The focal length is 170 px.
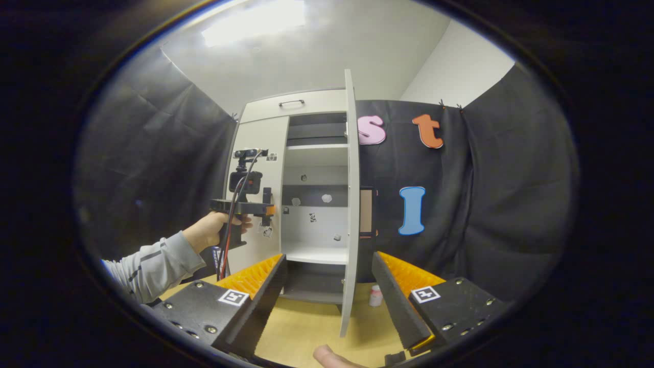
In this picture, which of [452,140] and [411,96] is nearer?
[452,140]

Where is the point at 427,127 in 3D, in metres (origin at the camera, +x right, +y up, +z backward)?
(0.653, 0.448, -0.848)

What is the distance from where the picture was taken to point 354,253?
22.1 cm

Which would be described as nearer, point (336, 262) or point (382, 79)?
point (336, 262)

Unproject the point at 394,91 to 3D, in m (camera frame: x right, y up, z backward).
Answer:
(1.072, 1.761, -2.036)

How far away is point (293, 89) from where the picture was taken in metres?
2.001

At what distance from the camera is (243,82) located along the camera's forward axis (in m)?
1.637

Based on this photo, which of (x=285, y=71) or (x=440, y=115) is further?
(x=285, y=71)

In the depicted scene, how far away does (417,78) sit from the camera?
1498mm

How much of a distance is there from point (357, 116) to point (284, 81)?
5.529 feet

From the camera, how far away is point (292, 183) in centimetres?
83.6

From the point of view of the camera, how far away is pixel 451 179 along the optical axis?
2.584ft

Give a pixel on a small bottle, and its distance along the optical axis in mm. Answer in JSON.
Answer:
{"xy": [376, 295], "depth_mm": 518}

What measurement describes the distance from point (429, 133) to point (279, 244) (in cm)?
107.0

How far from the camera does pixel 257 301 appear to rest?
0.225ft

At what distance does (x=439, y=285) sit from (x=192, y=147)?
1.122 metres

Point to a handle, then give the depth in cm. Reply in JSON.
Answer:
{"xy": [292, 102], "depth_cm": 57.3}

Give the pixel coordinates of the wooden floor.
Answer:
(301,326)

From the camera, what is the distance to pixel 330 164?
78.4 cm

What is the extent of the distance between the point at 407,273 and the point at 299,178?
0.773m
